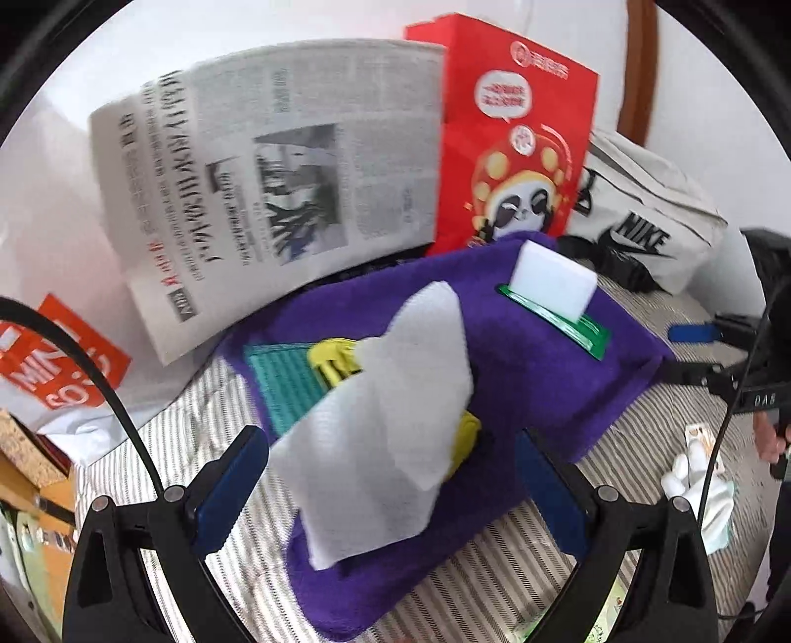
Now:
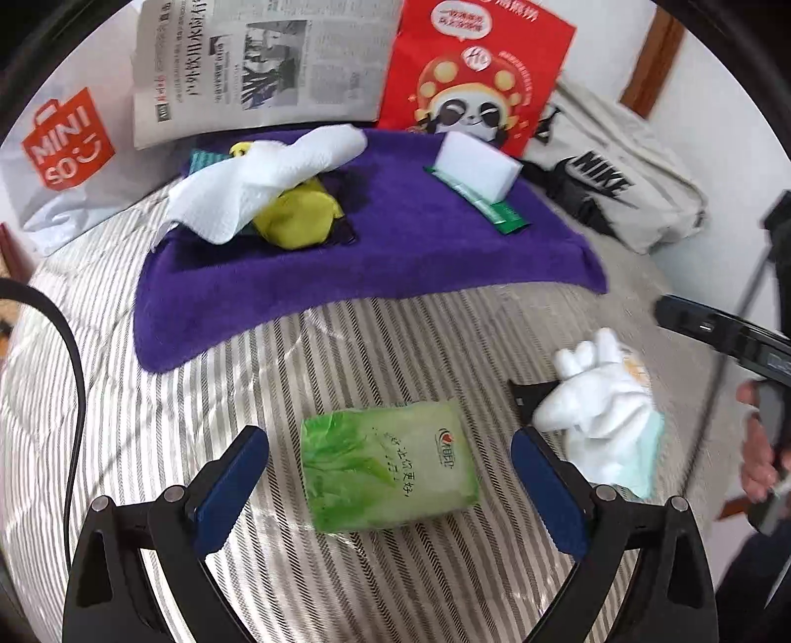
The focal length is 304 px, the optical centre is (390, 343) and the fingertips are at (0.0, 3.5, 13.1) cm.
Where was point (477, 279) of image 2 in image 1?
[594, 431]
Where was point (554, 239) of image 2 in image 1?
[639, 350]
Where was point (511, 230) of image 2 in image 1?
[603, 352]
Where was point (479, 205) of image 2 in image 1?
[566, 330]
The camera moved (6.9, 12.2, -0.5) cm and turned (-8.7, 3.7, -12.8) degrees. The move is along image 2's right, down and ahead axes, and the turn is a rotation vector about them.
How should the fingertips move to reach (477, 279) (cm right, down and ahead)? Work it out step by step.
Match in image 1: (594, 431)
Lens distortion: too large to triangulate
Depth: about 21.3 cm
Right of the camera: about 6.3 cm
Down from the camera: about -4.7 cm
Offset = (right, down, depth) - fingertips = (6.3, -4.7, 21.3) - (0.0, 3.5, 13.1) = (6.3, -8.2, 8.2) cm
Between the fingers? no
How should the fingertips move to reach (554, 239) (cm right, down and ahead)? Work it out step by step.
Match in image 1: (639, 350)
Lens distortion: too large to triangulate
Depth: about 25.4 cm
Right of the camera: about 16.1 cm
Down from the camera: about -10.3 cm
Offset = (right, down, depth) - fingertips = (16.1, -10.3, 25.4) - (0.0, 3.5, 13.1) = (16.1, -13.8, 12.3) cm
Between the fingers? no
